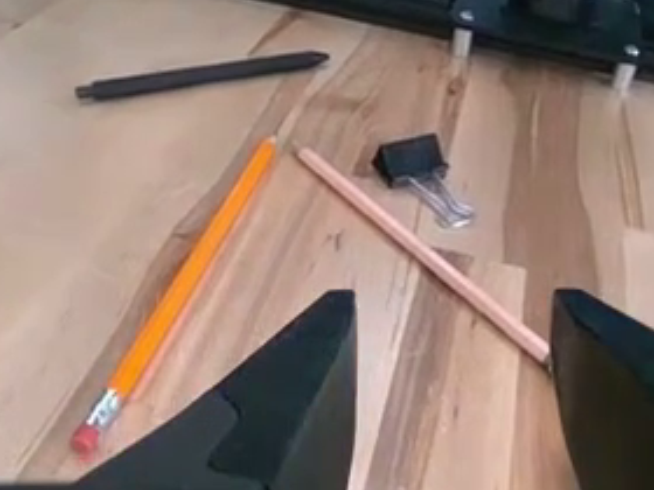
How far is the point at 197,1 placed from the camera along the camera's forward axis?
1.640 feet

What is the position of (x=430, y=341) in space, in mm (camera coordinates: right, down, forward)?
(39, 36, 283)

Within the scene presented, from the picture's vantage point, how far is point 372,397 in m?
0.261

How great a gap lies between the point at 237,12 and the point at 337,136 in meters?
0.156

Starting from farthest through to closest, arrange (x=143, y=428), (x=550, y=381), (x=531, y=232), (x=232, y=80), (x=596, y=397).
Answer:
(x=232, y=80)
(x=531, y=232)
(x=550, y=381)
(x=143, y=428)
(x=596, y=397)

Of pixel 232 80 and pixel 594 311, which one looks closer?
pixel 594 311

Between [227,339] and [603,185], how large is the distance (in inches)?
8.27

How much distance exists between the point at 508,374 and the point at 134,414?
12.8 centimetres

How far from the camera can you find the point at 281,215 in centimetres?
33.5

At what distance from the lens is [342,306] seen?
10.1 centimetres

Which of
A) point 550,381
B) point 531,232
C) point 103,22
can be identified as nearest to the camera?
point 550,381

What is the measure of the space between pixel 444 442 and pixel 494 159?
6.99 inches

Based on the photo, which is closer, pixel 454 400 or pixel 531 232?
pixel 454 400

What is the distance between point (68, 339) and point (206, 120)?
0.153 meters

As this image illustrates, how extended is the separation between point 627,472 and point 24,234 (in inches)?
10.98

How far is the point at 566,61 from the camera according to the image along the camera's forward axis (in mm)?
471

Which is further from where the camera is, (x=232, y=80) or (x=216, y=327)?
(x=232, y=80)

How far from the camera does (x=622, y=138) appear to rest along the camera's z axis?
1.351ft

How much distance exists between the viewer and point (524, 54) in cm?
47.9

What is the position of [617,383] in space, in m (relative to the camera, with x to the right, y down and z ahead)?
(0.031, 0.015, 0.079)

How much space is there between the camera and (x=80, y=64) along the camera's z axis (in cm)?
42.2

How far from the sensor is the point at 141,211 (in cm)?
32.8

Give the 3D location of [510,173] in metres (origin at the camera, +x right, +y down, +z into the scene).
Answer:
(0.093, -0.036, 0.375)
